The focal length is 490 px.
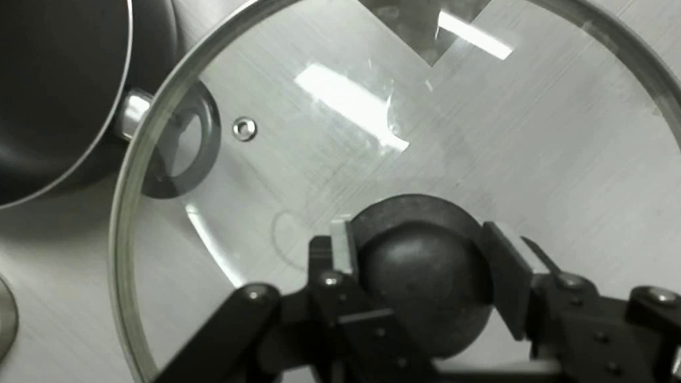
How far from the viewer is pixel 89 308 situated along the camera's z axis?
42.9 centimetres

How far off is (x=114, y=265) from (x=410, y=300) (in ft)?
0.41

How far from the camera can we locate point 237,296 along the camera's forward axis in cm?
11.5

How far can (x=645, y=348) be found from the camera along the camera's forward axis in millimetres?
116

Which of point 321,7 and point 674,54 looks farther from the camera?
point 674,54

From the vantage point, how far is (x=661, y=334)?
0.11m

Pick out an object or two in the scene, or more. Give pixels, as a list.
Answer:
- glass lid (499, 137)

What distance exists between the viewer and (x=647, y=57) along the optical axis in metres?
0.19

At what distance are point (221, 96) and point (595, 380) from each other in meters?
0.16

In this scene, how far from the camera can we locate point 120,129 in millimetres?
311

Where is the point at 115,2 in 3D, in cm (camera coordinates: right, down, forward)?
(-18.2, -15.3, 39.5)

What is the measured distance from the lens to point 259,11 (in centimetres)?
19.0

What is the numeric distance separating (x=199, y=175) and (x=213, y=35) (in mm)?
55

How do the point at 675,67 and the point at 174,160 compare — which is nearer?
the point at 174,160

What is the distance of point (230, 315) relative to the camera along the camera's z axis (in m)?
0.11

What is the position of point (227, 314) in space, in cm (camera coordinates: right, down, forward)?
(-2.5, 2.8, 10.9)

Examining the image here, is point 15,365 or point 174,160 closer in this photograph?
point 174,160

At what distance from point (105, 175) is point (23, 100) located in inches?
4.56
